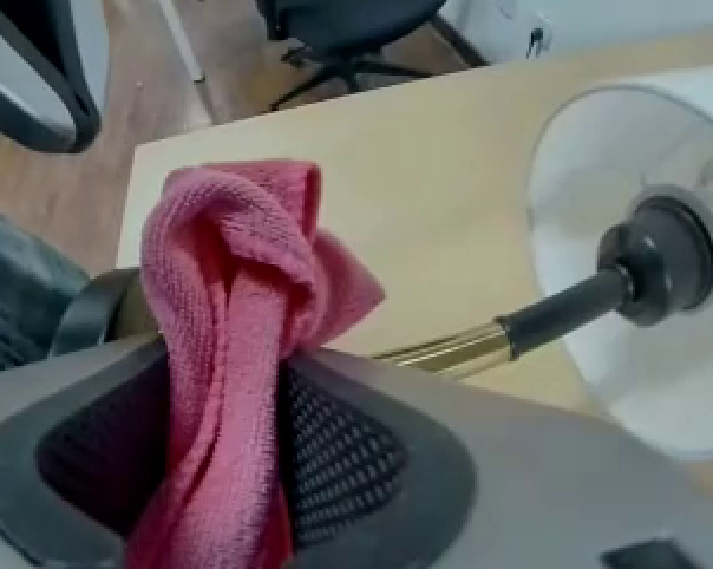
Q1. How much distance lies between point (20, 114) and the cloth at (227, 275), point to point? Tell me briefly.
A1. approx 7.7 centimeters

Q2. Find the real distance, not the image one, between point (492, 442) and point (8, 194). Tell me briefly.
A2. ~196.5 centimeters

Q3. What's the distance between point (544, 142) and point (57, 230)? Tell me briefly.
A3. approx 152.4 centimeters

